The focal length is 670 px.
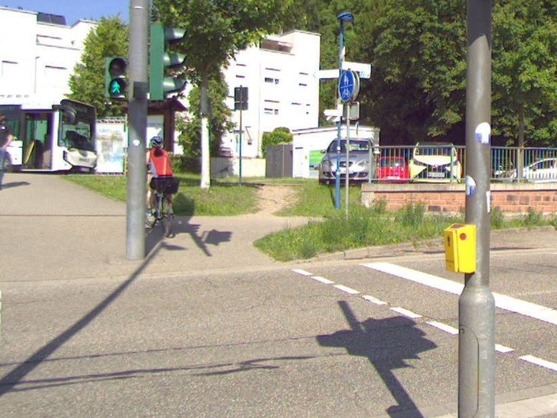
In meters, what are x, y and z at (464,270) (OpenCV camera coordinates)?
(2.50, 0.80, 8.77)

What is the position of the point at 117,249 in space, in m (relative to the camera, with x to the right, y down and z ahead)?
(-2.28, 0.55, 10.36)

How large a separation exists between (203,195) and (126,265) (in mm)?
7527

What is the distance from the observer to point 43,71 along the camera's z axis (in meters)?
54.0

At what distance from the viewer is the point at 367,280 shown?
317 inches

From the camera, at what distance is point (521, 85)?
2014 centimetres

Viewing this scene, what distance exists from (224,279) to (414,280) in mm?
2256

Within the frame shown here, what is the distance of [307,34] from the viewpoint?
62.4 m

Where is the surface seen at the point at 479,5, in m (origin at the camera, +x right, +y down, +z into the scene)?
(0.85, -0.83, 2.72)

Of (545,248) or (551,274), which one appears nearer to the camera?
(551,274)

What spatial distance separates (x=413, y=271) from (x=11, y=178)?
1283cm

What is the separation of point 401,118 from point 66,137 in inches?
991

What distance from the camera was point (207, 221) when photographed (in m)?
13.2

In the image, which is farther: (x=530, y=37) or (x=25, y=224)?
(x=530, y=37)

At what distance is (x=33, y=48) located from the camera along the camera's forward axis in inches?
2104

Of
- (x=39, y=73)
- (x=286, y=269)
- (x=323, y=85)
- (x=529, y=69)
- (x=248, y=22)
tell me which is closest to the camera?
(x=286, y=269)

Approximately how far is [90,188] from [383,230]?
8.41 meters

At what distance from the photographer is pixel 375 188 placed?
17709mm

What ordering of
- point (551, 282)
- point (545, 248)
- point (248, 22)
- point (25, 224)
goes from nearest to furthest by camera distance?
point (551, 282) < point (545, 248) < point (25, 224) < point (248, 22)

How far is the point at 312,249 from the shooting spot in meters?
10.5

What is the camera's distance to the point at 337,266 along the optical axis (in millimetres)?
8957

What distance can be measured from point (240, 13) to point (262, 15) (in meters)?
1.06

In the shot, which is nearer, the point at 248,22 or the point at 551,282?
the point at 551,282
